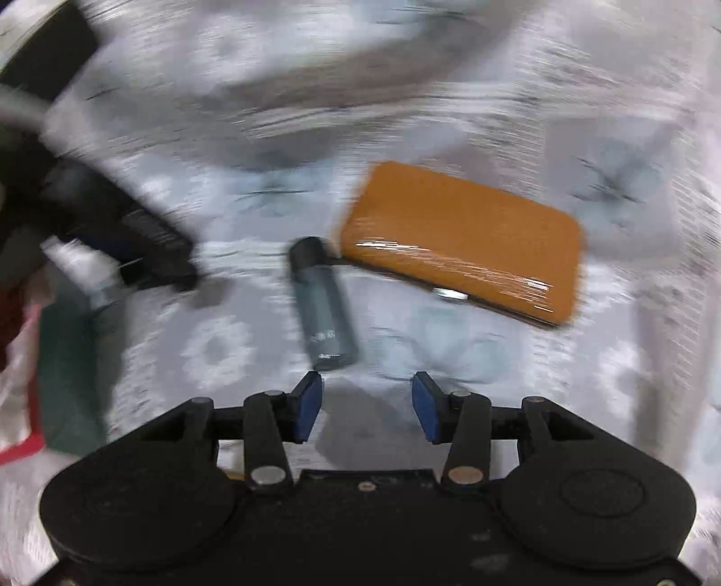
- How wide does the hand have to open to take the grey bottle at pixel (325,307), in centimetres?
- 2.7 centimetres
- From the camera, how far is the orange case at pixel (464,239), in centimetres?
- 18.1 centimetres
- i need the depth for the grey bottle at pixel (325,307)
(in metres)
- 0.175 metres
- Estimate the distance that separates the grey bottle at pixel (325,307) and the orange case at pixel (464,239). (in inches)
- 3.4 inches
